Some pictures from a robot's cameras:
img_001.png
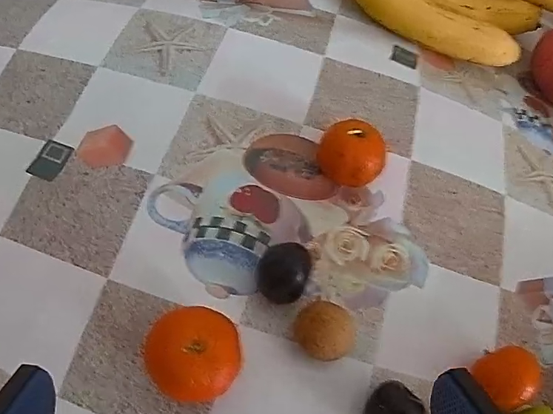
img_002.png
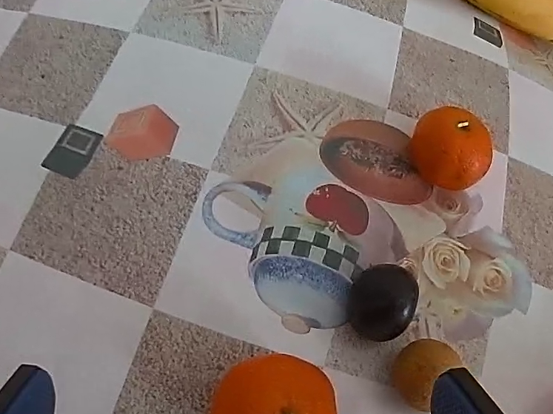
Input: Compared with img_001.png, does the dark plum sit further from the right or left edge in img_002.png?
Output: left
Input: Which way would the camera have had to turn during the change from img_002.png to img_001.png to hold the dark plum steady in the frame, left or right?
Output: left
